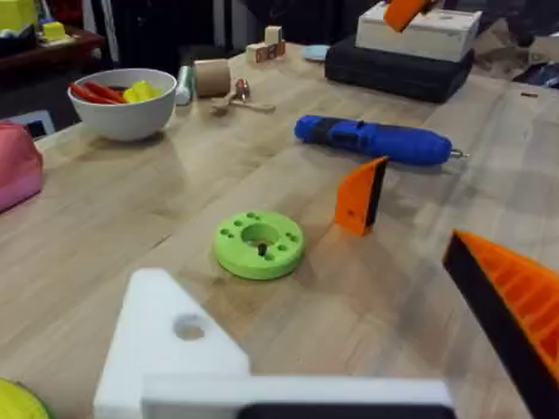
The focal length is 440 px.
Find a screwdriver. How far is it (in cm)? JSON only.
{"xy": [415, 146], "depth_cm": 55.2}
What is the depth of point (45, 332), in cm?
36.4
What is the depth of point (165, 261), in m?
0.432
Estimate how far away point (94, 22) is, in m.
2.819
